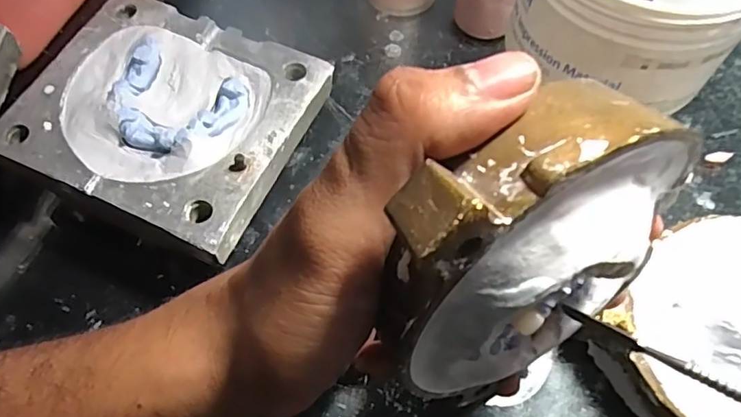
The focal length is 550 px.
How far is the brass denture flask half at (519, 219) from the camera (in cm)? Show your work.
Endpoints: (402, 383), (698, 136)
Physical size: about 10.1 cm
Size in the image = sqrt((698 - 402)^2 + (383 - 136)^2) = 386 px
Depth = focal length * physical size / size in the image = 550 * 10.1 / 386 = 14.4 cm
